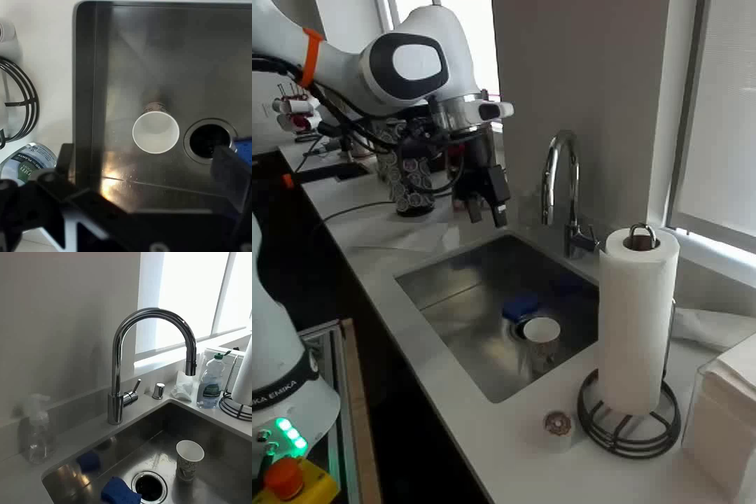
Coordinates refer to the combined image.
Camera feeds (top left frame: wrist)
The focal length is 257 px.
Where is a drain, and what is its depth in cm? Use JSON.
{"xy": [208, 140], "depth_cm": 60.1}
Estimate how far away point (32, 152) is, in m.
0.459
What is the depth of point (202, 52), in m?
0.529
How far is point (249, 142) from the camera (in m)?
0.555
